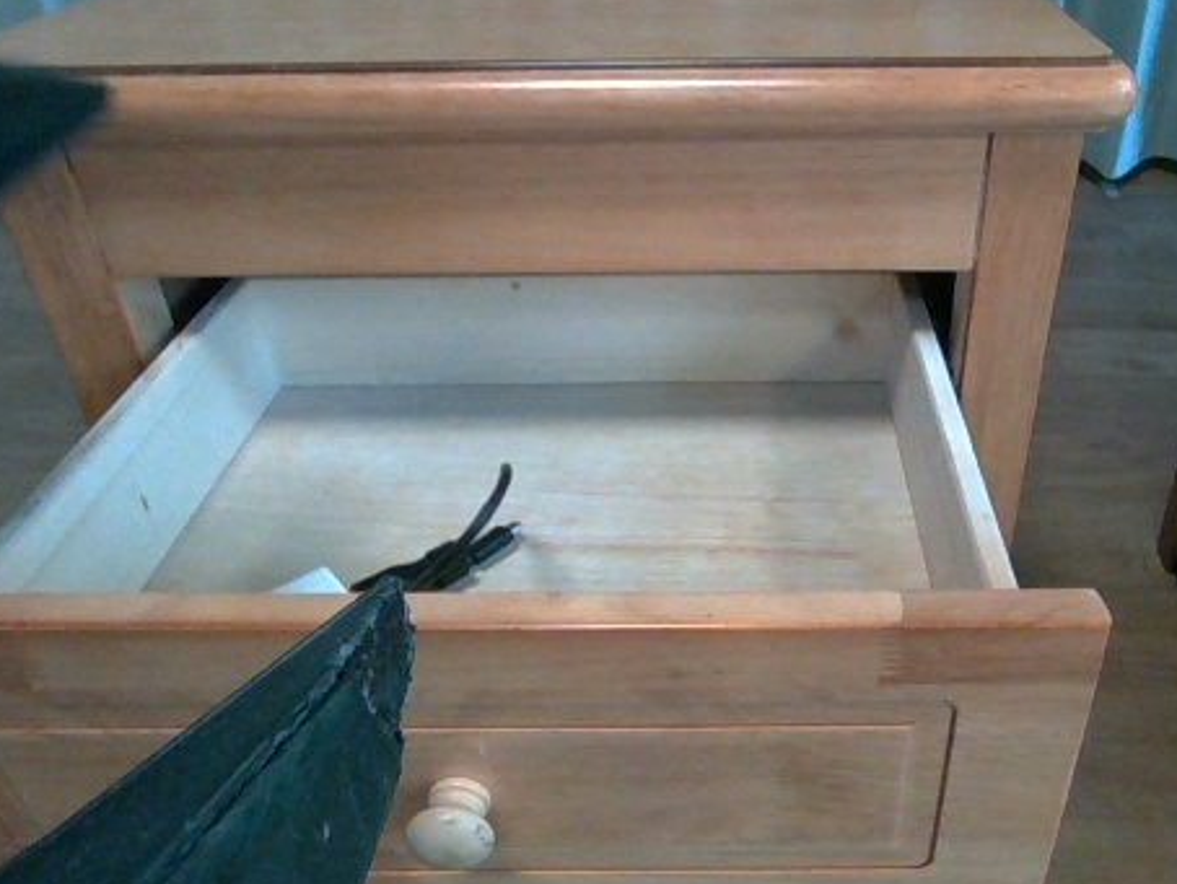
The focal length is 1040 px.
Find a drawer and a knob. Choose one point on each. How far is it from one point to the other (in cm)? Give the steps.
Drawer: pixel (760, 683), depth ~ 28.4 cm
Knob: pixel (449, 838), depth ~ 29.1 cm
Difference across the image ~ 10.0 cm
Depth difference = 29.1 - 28.4 = 0.7 cm
Straight-line distance = sqrt(difference across the image**2 + depth difference**2) = sqrt(10.0**2 + 0.7**2) = 10.0 cm
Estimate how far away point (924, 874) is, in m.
0.331
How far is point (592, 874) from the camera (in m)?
0.330
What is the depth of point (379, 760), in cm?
8.9
